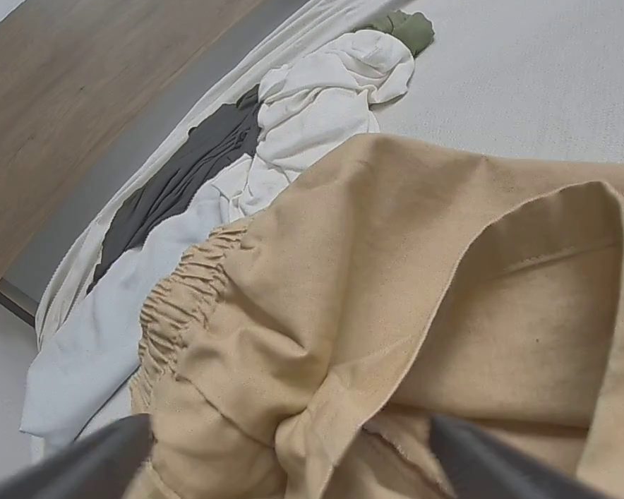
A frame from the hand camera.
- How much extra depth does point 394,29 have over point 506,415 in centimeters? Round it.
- 23 cm
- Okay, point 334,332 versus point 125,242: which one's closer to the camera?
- point 334,332
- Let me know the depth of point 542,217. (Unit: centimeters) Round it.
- 10 cm
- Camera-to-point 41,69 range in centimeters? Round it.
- 63 cm
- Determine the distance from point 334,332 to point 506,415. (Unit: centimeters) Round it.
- 6 cm
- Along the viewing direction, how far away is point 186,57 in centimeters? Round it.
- 81 cm
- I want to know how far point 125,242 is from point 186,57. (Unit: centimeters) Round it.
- 63 cm
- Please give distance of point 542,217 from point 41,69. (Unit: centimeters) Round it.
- 93 cm
